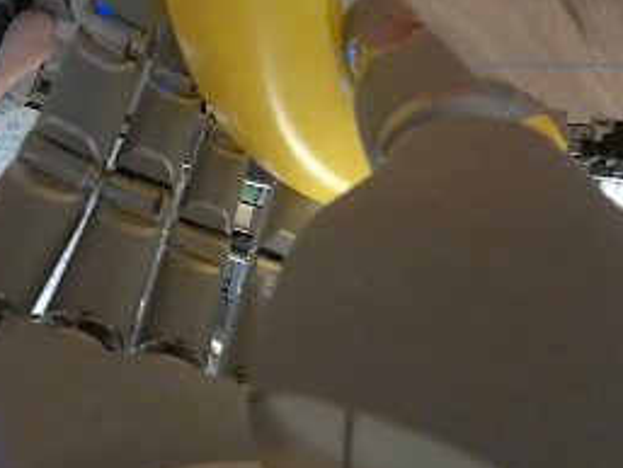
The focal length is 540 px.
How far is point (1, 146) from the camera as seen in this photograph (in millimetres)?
1869

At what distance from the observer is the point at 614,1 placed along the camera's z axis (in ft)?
1.481

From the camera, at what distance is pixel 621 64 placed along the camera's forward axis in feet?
1.864

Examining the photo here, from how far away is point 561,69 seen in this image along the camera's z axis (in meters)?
0.617
